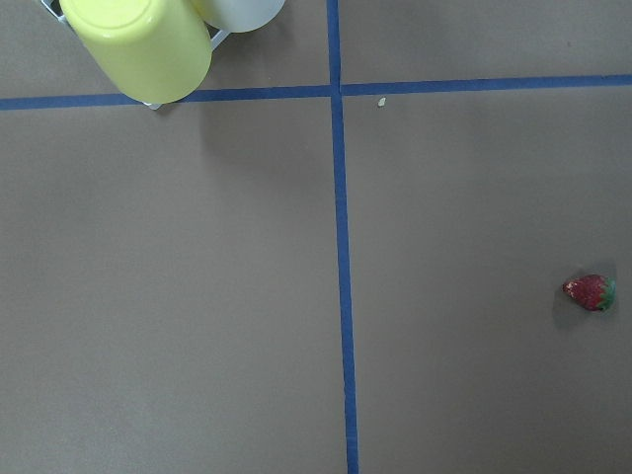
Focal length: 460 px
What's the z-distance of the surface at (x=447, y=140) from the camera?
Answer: About 0.398 metres from the camera.
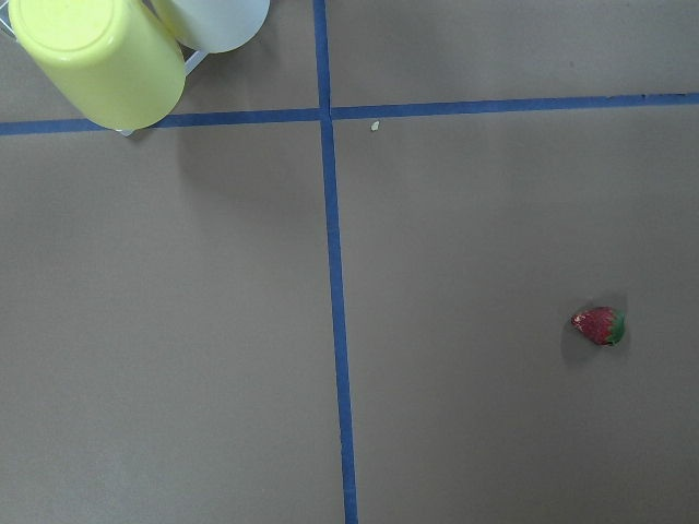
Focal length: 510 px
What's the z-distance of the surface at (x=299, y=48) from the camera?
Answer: About 0.406 metres from the camera.
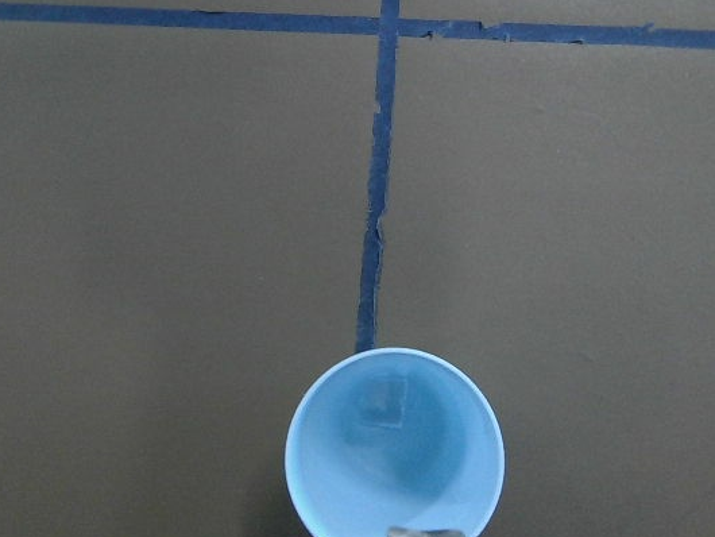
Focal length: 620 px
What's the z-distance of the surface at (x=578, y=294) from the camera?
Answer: About 0.303 metres from the camera.
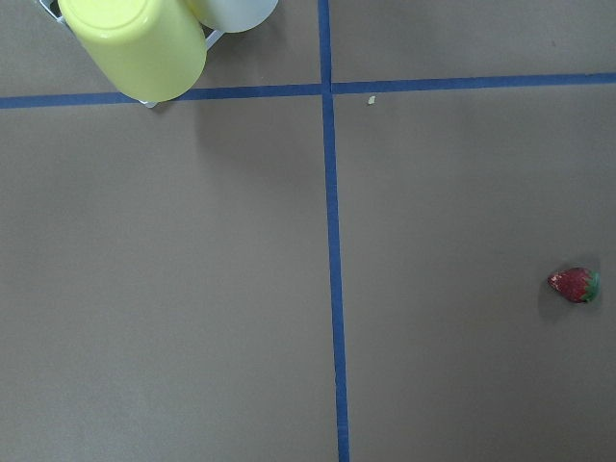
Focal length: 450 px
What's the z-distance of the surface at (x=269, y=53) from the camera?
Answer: About 0.396 metres from the camera.
